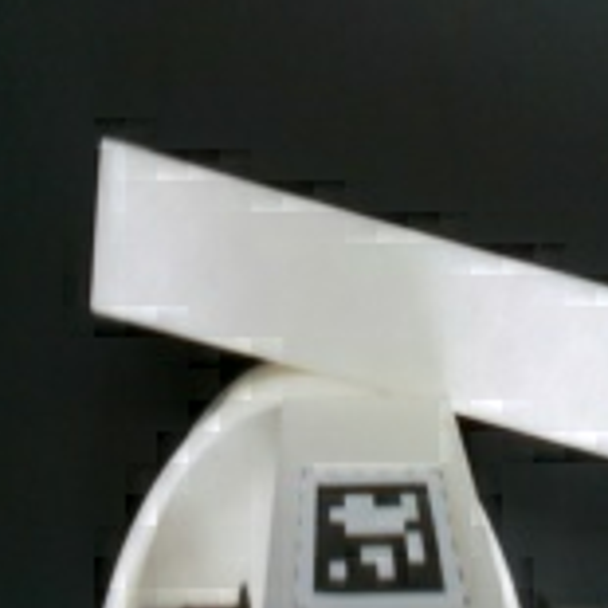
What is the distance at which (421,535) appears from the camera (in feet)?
0.30

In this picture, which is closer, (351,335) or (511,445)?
(351,335)

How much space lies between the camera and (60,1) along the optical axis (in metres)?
0.16

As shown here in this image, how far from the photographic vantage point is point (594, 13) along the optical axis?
15.5 centimetres

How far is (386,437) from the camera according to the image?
10.8 centimetres

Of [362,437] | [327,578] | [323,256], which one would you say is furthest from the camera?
[323,256]

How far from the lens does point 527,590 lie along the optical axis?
0.538 feet

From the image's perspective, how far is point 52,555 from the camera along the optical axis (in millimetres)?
171

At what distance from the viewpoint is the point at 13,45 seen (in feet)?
0.54

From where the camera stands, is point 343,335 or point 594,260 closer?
point 343,335

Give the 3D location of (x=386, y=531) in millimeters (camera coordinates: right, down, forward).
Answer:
(12, 19, 92)

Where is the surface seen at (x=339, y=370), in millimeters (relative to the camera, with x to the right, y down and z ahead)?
(8, 8, 133)

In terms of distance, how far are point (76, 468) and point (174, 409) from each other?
1.08 inches

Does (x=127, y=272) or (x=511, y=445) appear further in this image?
(x=511, y=445)

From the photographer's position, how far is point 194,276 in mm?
134

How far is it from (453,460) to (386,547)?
19mm

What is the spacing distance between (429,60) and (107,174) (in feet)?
0.26

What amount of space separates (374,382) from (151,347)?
65mm

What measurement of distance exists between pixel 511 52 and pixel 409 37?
1.04 inches

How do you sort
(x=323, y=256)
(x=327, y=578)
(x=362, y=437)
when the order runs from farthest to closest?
(x=323, y=256) → (x=362, y=437) → (x=327, y=578)

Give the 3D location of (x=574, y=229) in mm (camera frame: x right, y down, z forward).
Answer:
(71, -11, 158)

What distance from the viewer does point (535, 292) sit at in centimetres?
13.0

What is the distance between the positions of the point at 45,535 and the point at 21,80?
0.220 ft
